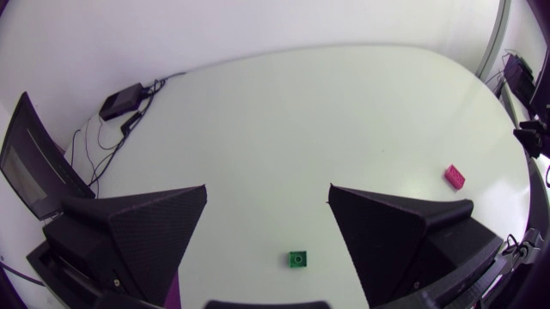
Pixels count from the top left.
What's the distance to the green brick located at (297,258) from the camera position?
The distance between the lens and the green brick located at (297,258) is 0.299 meters.
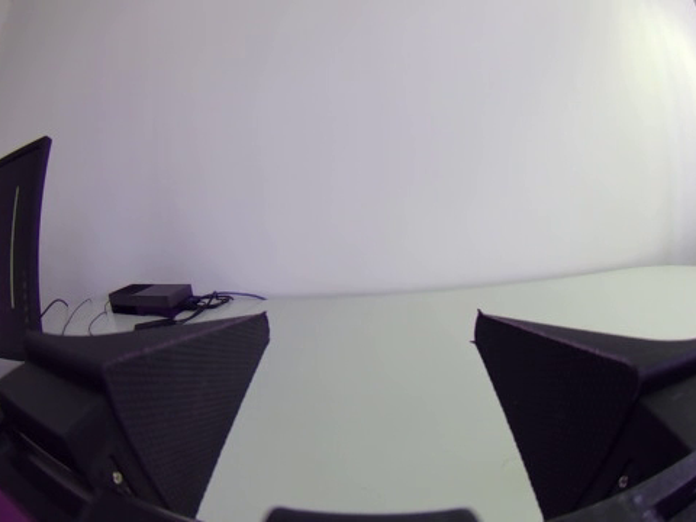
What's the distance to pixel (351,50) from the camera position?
The distance between the lens and pixel (351,50) is 0.669 meters.
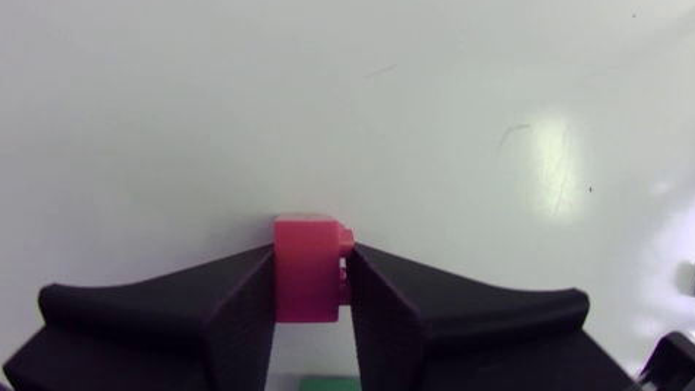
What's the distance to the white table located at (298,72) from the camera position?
The distance between the lens and the white table located at (298,72) is 0.127 meters.
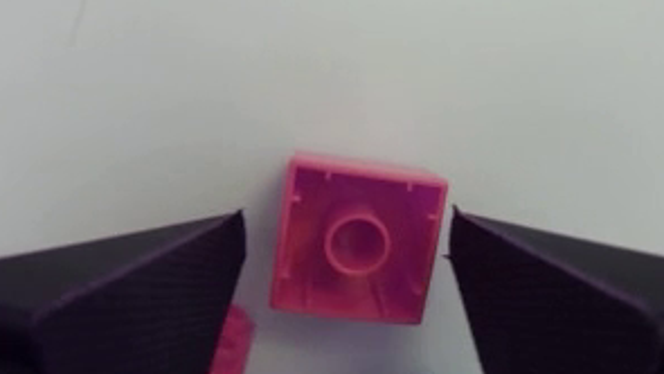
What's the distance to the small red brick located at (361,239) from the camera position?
The distance between the lens and the small red brick located at (361,239) is 0.105 meters.
